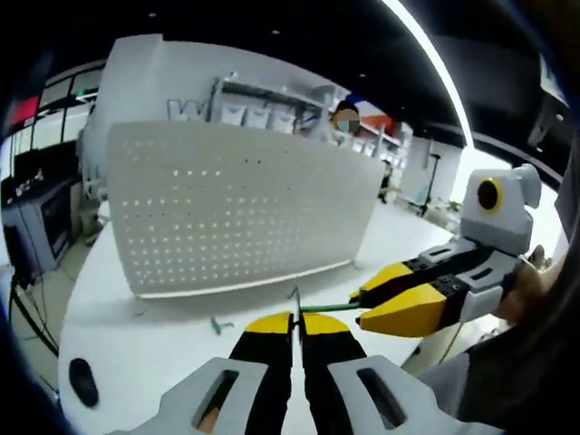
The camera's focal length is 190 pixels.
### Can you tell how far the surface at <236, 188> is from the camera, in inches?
around 13.8 inches

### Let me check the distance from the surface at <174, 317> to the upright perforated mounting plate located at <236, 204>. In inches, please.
around 11.0 inches

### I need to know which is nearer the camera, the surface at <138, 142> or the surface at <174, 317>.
the surface at <138, 142>

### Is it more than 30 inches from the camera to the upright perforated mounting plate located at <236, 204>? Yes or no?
no

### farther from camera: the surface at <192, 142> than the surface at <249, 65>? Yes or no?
no

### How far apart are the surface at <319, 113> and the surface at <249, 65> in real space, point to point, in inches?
around 54.0 inches

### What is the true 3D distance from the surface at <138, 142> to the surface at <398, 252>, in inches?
around 39.5 inches

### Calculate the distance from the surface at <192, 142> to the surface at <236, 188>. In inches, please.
around 4.8 inches

